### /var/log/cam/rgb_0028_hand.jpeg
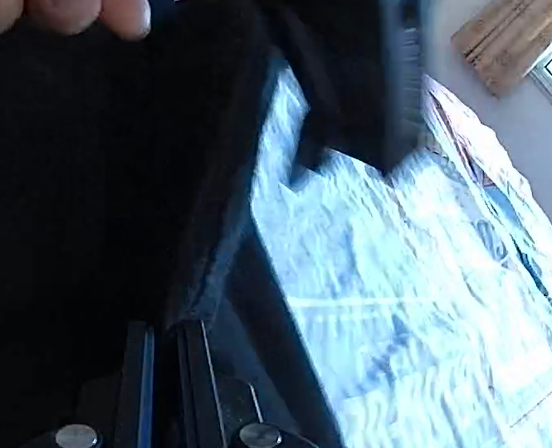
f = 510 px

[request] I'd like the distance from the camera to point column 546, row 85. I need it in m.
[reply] 2.04 m
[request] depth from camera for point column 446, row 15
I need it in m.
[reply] 2.31 m
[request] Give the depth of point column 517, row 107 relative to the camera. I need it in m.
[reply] 2.11 m
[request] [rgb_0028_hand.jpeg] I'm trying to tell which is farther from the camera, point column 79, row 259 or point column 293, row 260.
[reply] Point column 293, row 260
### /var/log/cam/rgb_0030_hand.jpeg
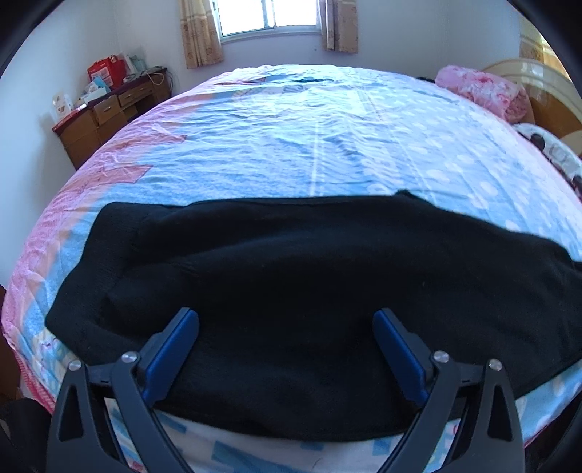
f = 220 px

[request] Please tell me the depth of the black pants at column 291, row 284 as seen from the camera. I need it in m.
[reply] 0.11 m
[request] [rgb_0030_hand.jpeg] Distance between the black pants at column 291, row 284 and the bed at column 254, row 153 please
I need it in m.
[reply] 0.19 m
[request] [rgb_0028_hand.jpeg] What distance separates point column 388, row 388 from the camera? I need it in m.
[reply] 0.24 m
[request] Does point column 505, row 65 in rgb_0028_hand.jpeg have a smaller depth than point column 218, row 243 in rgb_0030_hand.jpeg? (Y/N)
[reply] N
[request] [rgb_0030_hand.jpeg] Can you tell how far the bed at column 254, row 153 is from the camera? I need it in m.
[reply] 0.25 m
